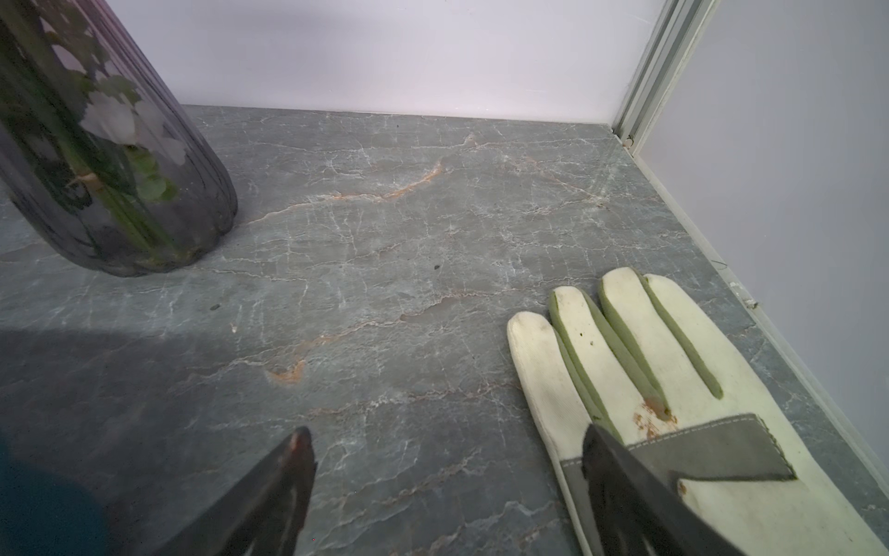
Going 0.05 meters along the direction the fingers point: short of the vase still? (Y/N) Y.
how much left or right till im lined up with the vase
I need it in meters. left: 0.18
